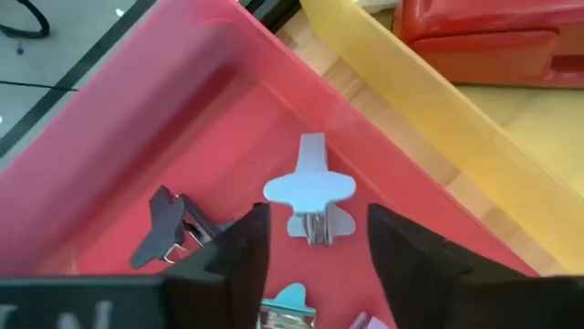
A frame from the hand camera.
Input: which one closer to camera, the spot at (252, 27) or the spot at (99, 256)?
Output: the spot at (252, 27)
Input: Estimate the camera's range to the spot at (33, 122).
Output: approx. 127.5 cm
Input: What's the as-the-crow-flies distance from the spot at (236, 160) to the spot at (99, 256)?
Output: approx. 10.3 cm
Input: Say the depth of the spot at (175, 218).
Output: approx. 13.4 cm
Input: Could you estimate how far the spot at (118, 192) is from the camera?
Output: approx. 17.3 cm
